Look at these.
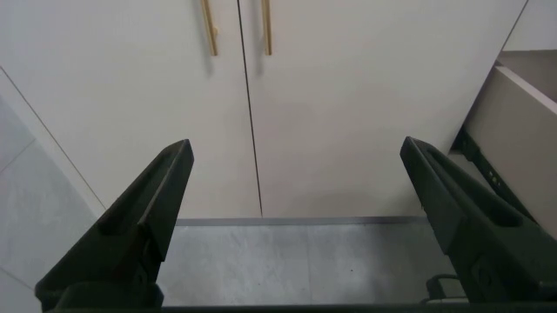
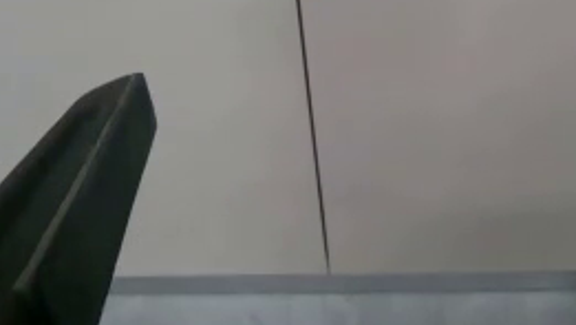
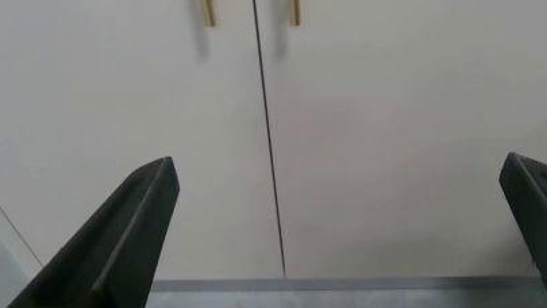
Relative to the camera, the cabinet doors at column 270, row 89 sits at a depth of 19.0 in.
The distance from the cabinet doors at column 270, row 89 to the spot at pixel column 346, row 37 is 3.8 in.
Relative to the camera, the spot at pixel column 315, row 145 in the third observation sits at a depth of 20.8 in.
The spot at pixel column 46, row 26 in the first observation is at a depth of 15.5 in.
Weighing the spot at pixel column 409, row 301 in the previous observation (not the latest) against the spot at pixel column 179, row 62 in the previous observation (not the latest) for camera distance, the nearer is the spot at pixel column 179, row 62 in the previous observation (not the latest).
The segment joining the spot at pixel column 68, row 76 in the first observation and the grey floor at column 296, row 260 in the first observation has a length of 24.4 in.
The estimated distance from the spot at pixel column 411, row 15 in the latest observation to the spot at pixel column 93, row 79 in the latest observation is 13.0 in.
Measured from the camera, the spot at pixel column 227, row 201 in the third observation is 23.4 in away.
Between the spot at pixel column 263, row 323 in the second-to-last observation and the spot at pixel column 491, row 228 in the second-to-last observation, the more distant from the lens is the spot at pixel column 263, row 323 in the second-to-last observation.
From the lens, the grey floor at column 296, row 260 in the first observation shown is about 28.9 in away.
